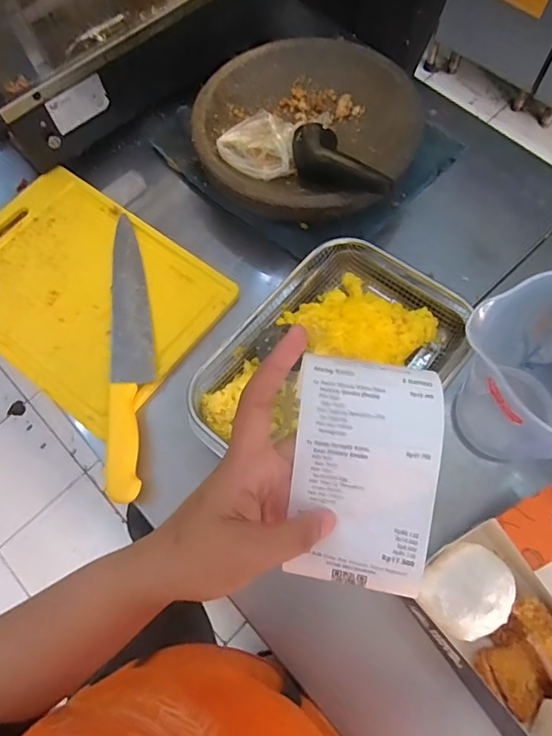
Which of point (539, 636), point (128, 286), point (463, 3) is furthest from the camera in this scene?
point (463, 3)

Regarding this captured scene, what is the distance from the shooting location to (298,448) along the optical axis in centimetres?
27.0

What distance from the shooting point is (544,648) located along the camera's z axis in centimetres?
43.4

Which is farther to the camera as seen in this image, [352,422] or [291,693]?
[291,693]

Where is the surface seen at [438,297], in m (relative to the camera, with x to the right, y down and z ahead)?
(0.189, -0.082, 0.572)

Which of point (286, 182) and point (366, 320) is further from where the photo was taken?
point (286, 182)

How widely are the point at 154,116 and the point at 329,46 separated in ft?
0.922

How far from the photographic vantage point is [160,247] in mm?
655

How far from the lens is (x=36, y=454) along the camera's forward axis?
1.537 m

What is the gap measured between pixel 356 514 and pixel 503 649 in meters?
0.301

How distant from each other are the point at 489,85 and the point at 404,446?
2207mm

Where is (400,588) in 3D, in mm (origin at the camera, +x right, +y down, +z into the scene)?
(71, 125, 279)

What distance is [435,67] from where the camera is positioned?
2038 millimetres

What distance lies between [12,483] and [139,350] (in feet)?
3.945

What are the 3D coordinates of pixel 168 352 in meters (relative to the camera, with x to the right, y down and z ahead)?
(-0.129, -0.018, 0.590)

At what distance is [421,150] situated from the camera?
0.677 m

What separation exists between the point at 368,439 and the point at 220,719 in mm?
227

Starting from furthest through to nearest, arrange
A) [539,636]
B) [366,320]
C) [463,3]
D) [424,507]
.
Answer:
[463,3] > [366,320] > [539,636] > [424,507]

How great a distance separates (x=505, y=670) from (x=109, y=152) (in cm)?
81.9

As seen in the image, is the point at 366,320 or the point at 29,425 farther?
the point at 29,425

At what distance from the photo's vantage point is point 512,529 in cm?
45.2

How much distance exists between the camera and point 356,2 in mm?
1026

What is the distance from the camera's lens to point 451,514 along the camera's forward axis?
52.5cm
